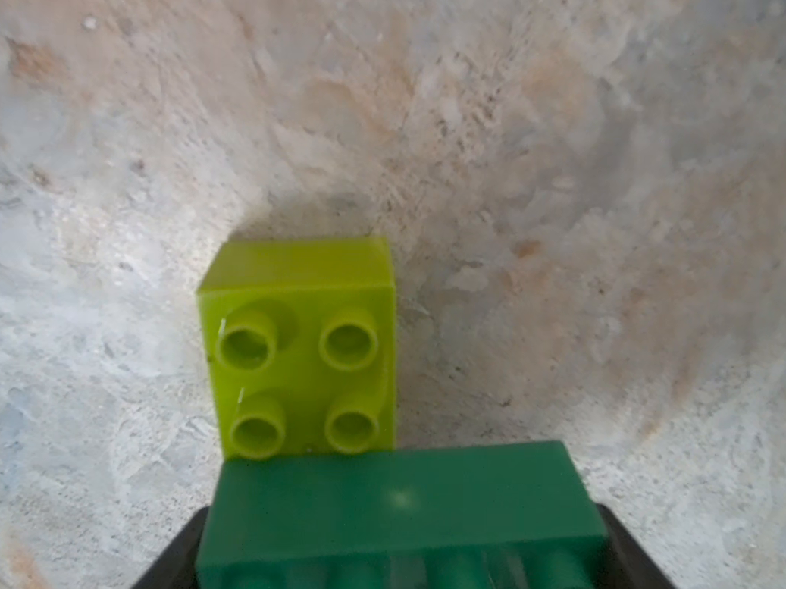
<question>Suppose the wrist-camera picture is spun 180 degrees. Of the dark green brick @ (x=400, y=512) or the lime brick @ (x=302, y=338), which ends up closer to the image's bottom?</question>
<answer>the lime brick</answer>
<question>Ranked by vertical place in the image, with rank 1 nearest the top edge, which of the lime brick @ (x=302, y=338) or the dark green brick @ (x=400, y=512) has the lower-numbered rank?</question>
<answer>the lime brick</answer>
